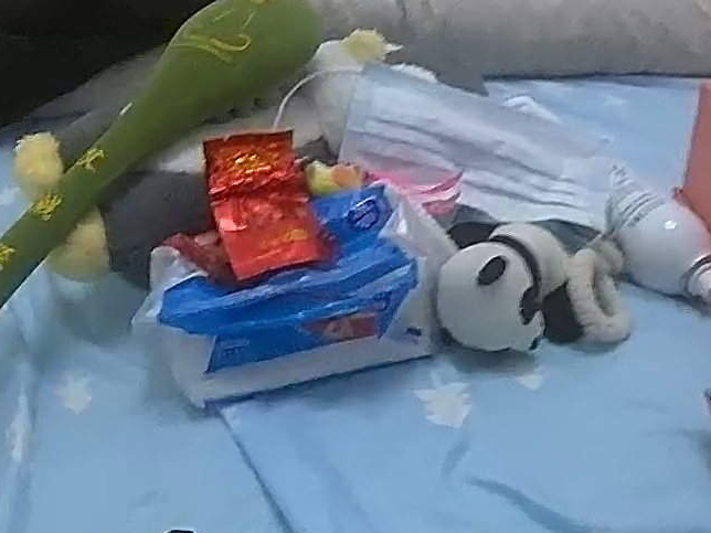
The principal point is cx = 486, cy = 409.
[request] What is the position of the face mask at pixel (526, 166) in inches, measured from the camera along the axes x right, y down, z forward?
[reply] (1.3, -4.7, 20.7)
